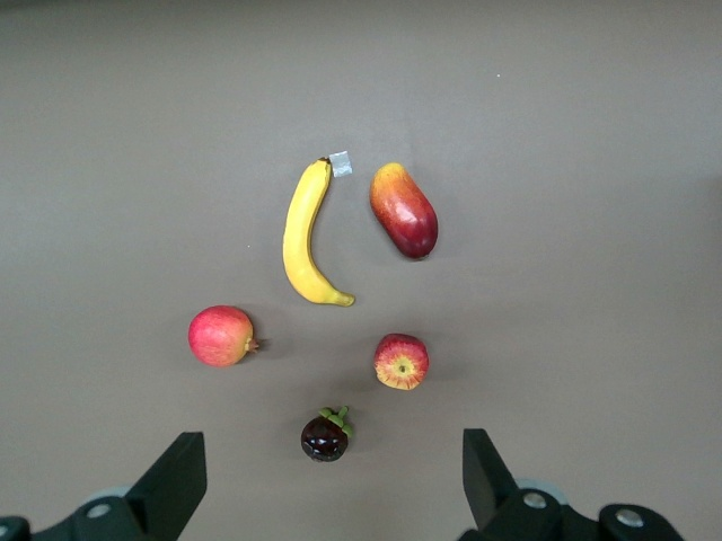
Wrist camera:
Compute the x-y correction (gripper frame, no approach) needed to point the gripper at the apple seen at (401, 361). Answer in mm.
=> 53 right, then 72 down
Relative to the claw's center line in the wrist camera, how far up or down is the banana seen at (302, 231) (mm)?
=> 83 up
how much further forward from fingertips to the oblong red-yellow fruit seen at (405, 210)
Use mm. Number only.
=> 361
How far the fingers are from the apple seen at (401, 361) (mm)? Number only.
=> 367
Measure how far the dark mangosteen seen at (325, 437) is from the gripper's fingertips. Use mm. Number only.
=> 415
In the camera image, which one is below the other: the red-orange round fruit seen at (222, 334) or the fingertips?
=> the fingertips
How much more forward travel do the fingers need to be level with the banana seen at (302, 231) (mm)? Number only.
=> 387
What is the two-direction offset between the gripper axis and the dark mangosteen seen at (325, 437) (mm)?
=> 40 left, then 177 down
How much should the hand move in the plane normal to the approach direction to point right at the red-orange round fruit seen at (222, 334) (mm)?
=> 162 left, then 41 down
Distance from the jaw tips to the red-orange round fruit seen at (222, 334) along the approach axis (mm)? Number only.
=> 363
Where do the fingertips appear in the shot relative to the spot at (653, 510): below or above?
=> above
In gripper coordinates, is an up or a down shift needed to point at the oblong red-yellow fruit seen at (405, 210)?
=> up
